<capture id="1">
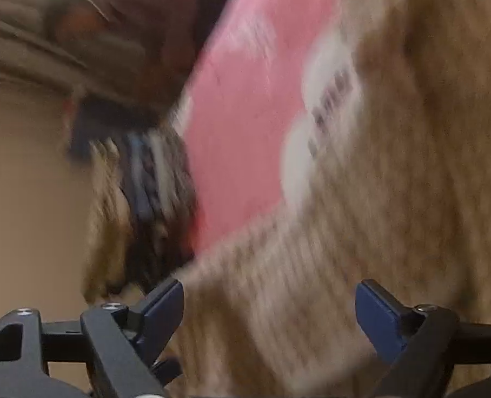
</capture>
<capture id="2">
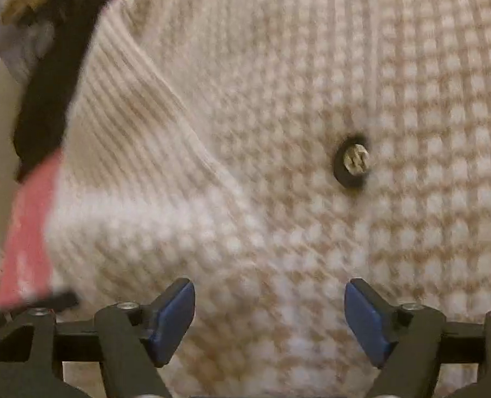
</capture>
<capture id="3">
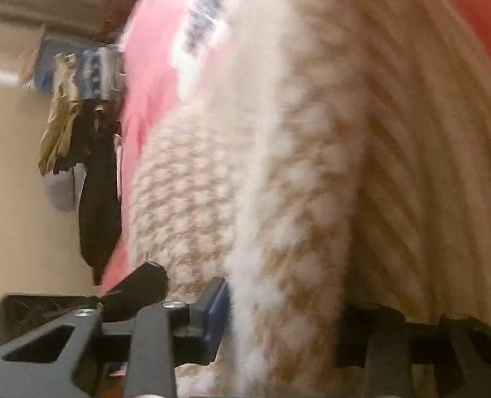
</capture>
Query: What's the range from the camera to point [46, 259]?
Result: Looks like 143.3 cm.
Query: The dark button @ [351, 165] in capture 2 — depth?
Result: The dark button @ [351, 165] in capture 2 sits about 16.5 cm away.
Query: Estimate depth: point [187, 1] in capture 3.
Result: The depth is 64.8 cm.
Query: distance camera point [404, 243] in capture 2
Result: It's about 13.5 cm away.
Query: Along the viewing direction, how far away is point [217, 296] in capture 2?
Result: Point [217, 296] in capture 2 sits about 17.7 cm away.
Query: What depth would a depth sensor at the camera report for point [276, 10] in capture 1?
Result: Approximately 43.7 cm.
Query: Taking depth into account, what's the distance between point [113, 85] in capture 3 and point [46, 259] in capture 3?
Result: Best guess: 90.7 cm.
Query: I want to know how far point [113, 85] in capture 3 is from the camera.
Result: Roughly 85.0 cm from the viewpoint.
